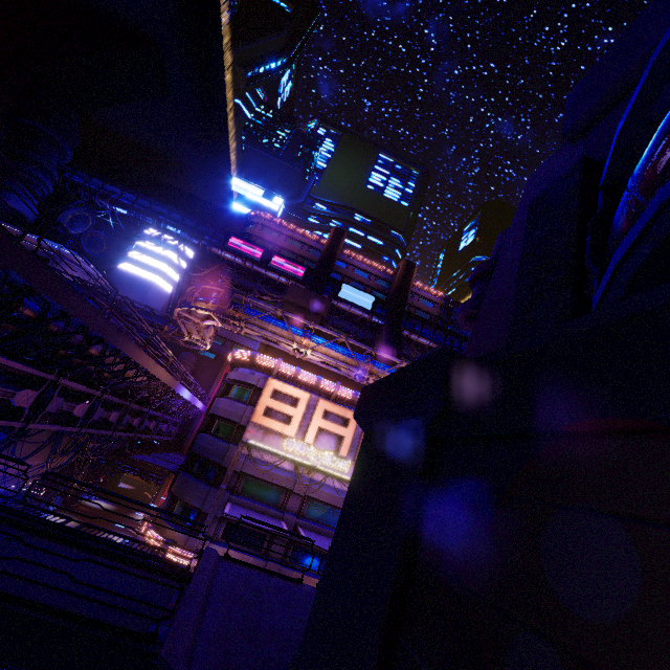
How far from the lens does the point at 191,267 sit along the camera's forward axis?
6216cm

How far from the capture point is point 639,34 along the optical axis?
701 centimetres

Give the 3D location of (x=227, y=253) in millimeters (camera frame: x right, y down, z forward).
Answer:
(-18438, -13941, 57562)

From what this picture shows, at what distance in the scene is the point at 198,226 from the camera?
57875 mm

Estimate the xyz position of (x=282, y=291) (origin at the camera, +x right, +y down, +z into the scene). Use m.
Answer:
(-10.02, -8.24, 63.50)

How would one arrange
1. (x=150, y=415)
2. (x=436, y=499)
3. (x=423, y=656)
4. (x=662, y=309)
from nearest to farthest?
(x=662, y=309), (x=423, y=656), (x=436, y=499), (x=150, y=415)

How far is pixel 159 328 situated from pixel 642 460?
3862cm

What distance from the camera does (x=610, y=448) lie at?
243 centimetres

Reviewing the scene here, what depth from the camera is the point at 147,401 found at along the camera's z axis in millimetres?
29344

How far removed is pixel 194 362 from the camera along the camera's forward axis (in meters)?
50.1

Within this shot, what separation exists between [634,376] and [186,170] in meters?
93.0

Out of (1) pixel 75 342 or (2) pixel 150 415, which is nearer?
(1) pixel 75 342

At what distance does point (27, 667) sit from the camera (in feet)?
18.2

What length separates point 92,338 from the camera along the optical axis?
1463cm

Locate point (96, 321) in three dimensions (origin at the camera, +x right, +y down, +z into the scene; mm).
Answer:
(-9403, -517, 13227)

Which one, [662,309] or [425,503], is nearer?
[662,309]

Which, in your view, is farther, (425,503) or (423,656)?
(425,503)

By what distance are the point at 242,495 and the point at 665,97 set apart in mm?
27011

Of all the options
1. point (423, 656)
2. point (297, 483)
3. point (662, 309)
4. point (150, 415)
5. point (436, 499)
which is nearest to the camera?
point (662, 309)

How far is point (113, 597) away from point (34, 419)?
39.0ft

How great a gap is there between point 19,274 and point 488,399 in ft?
38.3

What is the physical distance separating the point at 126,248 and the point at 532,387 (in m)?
74.6

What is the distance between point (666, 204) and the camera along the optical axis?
254cm
